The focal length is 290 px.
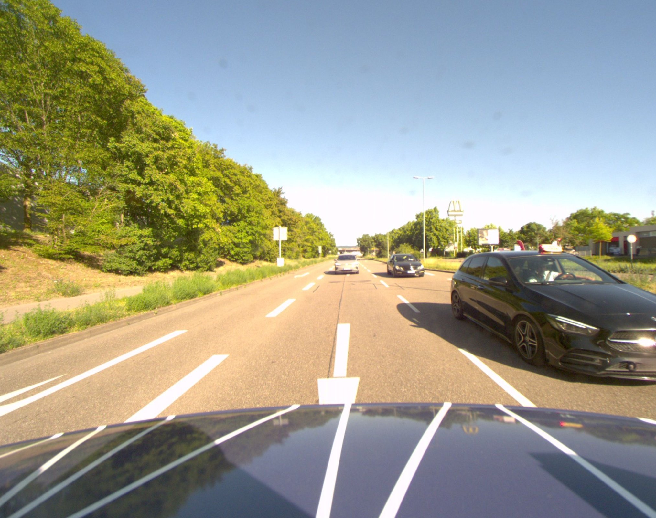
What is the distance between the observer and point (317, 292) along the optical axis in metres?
13.0

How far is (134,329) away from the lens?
304 inches

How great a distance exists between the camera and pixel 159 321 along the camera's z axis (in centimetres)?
853

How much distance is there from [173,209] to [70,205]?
4502mm

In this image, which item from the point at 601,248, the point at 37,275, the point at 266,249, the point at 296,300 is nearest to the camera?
the point at 296,300

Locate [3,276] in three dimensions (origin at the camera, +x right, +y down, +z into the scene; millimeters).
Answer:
(-10966, 600, 10850)

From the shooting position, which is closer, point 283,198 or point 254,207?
point 254,207

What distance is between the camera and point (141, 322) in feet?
26.4

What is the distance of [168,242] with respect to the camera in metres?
16.7

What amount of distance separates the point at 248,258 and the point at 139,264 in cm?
1444

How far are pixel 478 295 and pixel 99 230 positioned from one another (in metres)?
19.0

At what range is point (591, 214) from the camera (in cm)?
5917

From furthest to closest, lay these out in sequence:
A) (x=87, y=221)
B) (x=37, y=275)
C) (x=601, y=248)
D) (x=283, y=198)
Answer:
1. (x=601, y=248)
2. (x=283, y=198)
3. (x=87, y=221)
4. (x=37, y=275)

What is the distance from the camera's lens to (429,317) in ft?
24.0

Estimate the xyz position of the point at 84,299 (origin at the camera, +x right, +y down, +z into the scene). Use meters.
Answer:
(-8.51, 1.41, 11.05)

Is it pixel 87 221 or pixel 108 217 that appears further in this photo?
pixel 108 217

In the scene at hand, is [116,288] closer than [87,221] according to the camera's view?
Yes

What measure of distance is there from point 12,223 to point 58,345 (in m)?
38.8

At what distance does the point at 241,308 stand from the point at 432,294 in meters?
6.86

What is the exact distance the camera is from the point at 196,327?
7.63 m

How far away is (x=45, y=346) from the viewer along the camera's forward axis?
5.79 meters

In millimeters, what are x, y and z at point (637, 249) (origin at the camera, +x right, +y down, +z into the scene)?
(43021, -1268, 37828)

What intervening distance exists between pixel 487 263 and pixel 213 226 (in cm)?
1917
